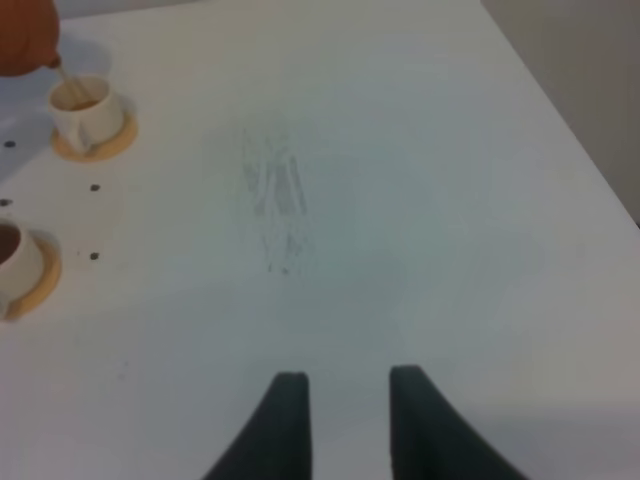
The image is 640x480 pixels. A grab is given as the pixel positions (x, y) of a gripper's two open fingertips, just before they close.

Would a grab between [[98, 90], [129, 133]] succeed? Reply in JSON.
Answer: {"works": true}

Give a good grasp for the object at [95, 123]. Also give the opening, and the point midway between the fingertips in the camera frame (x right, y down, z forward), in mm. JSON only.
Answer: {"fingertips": [[42, 133], [134, 104]], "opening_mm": 72, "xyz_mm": [-178, -98, 474]}

